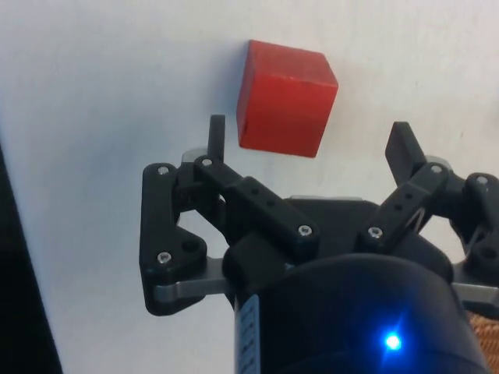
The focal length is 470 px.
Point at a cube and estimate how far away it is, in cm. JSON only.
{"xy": [286, 98], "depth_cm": 26.7}
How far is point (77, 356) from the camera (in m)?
0.479
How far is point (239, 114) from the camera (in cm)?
30.2
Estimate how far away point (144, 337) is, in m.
0.467
